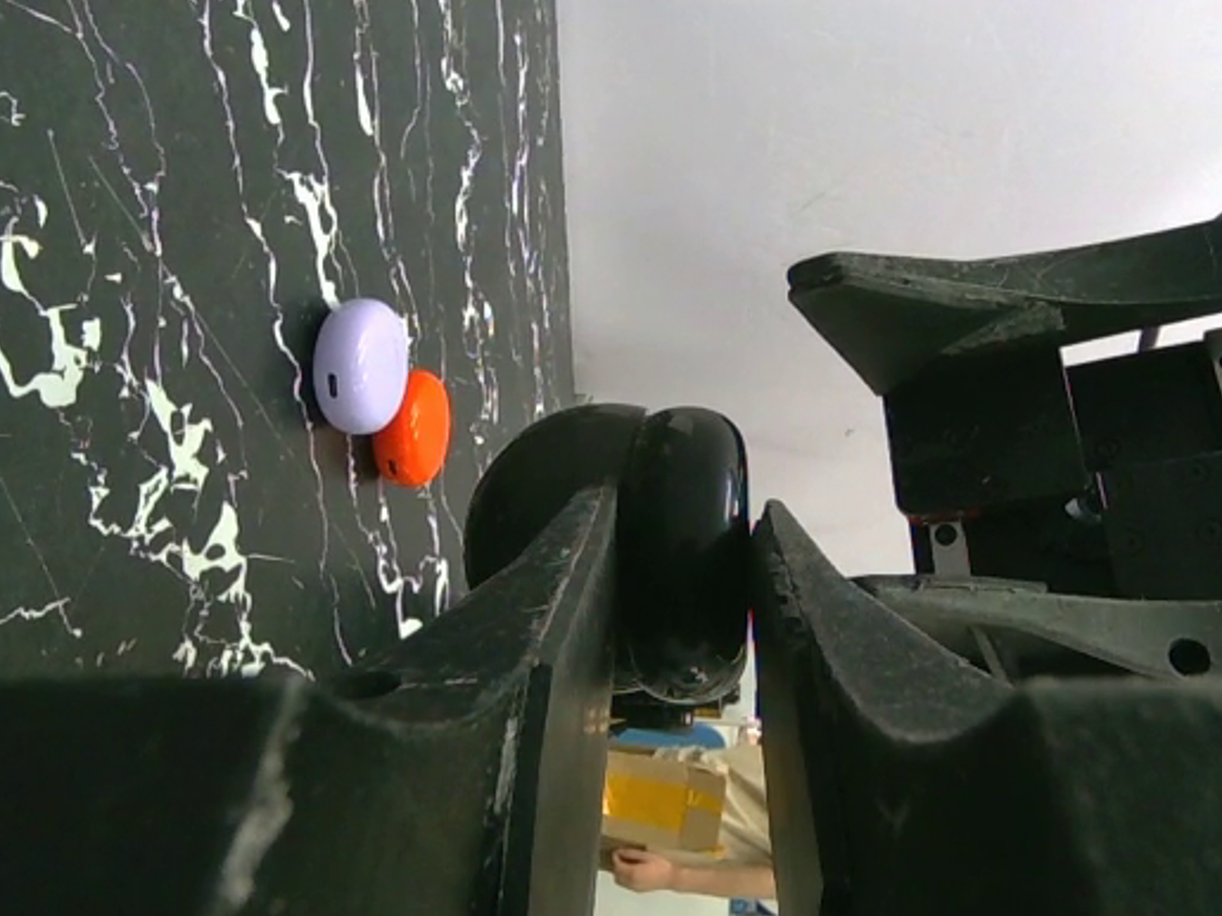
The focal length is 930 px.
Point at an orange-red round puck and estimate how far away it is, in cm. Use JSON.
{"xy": [414, 425], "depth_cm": 37.8}
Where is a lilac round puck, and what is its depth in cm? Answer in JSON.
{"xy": [361, 361], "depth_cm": 32.4}
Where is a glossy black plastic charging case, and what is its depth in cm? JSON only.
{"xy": [684, 452], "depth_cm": 14.1}
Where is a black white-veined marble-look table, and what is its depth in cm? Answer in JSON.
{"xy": [143, 172], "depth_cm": 23.0}
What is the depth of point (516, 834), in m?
0.064
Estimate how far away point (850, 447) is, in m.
0.847
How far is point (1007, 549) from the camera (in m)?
0.249
